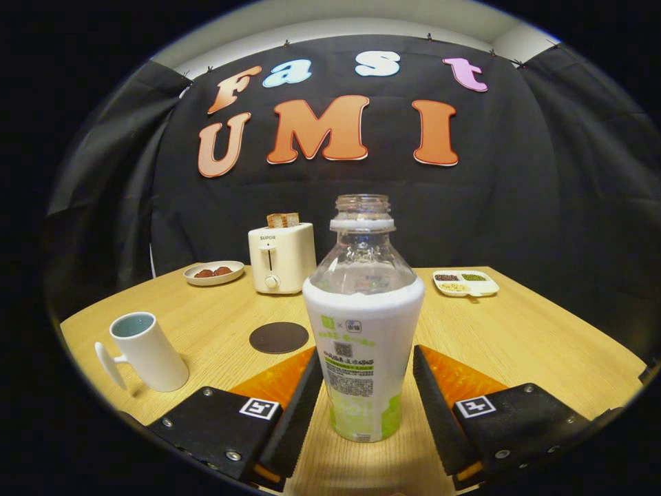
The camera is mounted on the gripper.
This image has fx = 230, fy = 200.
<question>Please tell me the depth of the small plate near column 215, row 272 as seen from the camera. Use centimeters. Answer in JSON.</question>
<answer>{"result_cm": 59.6}</answer>
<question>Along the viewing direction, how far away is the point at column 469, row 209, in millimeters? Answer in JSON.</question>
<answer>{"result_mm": 605}</answer>
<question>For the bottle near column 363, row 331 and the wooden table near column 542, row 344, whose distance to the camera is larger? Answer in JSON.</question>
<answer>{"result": "wooden table"}</answer>
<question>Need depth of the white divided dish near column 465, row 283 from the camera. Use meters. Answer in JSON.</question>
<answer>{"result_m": 0.448}</answer>
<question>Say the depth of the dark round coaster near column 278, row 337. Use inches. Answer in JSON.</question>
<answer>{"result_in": 12.2}</answer>
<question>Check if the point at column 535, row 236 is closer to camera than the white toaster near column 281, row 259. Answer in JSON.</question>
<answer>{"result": false}</answer>
